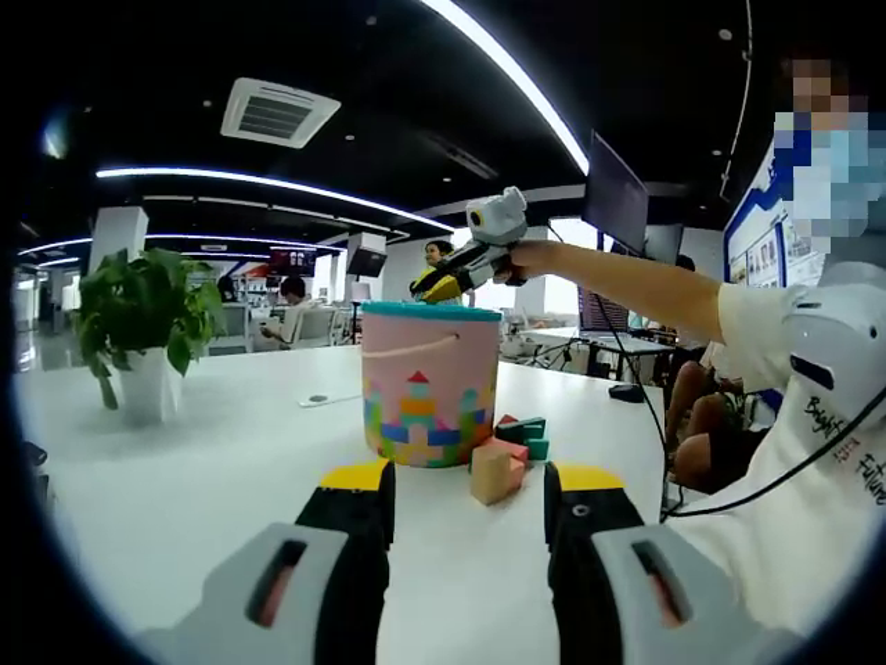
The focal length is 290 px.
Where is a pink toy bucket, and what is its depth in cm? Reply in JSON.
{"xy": [428, 384], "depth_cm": 33.1}
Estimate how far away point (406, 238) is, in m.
6.126
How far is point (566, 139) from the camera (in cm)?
210.2
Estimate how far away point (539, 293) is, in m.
4.866
